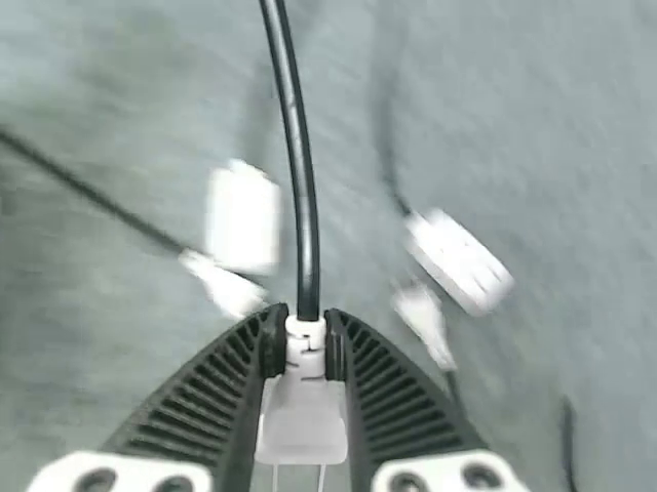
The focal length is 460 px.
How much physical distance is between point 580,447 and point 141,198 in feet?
0.975

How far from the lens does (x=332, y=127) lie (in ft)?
0.963

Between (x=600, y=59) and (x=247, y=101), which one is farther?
(x=600, y=59)

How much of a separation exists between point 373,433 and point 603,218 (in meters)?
0.294

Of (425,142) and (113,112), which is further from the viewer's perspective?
(425,142)

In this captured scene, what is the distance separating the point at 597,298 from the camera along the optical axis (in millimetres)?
303

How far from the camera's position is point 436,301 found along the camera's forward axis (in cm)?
28.2

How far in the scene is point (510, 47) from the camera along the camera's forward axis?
0.332 metres

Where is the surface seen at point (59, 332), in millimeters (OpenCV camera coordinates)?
(-145, 45, 241)

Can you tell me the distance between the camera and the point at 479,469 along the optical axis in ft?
0.249

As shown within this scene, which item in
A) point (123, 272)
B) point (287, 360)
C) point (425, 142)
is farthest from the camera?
point (425, 142)

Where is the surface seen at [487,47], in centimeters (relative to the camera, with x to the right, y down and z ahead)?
(10.5, -14.1, 32.8)

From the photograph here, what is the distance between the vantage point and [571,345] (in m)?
0.292

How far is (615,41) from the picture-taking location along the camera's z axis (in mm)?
353

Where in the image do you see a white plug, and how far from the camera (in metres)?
(300,411), 0.132 metres

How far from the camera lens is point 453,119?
0.312m

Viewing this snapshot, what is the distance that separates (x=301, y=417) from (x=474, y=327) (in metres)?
0.176

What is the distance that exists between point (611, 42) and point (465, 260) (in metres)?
0.216
